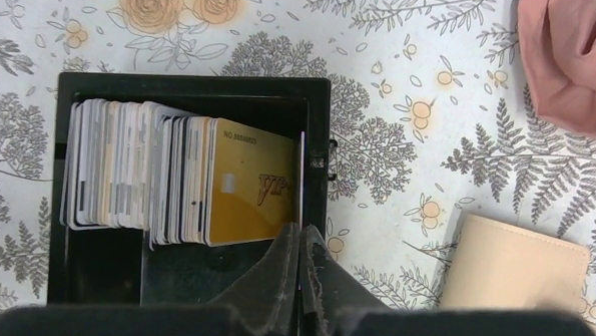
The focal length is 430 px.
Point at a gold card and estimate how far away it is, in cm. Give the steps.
Position in the image: (252, 170)
Edges: (250, 241), (259, 129)
Apparent size = sqrt((259 - 250)^2 + (241 - 129)^2) = 112 px
Physical size ≈ 5.4 cm
Depth = focal length * physical size / apparent size = 430 * 5.4 / 112 = 20.7 cm
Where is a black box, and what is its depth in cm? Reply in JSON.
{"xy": [105, 268], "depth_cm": 21.0}
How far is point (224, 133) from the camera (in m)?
0.186
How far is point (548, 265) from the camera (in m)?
0.241
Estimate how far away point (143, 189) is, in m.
0.183
